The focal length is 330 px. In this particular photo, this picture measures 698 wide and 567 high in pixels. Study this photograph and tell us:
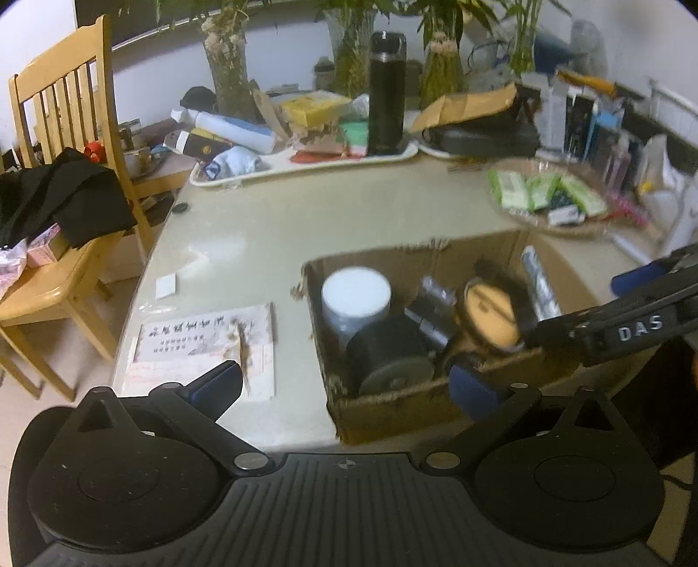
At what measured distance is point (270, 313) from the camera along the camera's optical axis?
32.2 cm

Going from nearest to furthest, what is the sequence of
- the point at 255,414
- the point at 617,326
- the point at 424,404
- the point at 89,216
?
the point at 617,326 → the point at 424,404 → the point at 255,414 → the point at 89,216

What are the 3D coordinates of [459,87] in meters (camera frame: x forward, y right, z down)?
(0.619, 0.263, -0.477)

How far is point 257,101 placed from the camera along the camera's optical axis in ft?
1.857

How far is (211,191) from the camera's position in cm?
51.5

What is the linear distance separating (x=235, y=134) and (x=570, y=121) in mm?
724

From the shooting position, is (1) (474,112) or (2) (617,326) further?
(1) (474,112)

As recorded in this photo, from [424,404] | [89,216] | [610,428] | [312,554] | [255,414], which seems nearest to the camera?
[312,554]

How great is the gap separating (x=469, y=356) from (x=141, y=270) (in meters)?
1.164

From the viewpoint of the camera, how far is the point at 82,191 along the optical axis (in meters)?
0.496

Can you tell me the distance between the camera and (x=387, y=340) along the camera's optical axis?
22.2cm

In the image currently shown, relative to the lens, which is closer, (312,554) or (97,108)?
(312,554)

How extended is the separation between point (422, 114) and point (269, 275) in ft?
1.367

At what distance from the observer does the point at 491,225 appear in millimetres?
418

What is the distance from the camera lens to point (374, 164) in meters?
0.552

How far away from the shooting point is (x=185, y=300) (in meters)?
0.339

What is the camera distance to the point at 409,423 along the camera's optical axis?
0.208m

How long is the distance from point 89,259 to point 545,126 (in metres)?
1.005

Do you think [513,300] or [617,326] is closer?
[617,326]

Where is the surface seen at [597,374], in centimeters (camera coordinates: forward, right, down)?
(25.0, 25.6, 8.5)

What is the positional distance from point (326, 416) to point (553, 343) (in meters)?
0.178

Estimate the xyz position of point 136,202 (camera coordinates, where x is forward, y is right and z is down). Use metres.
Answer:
(0.696, -0.549, -0.233)

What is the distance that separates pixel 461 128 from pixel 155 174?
831 millimetres
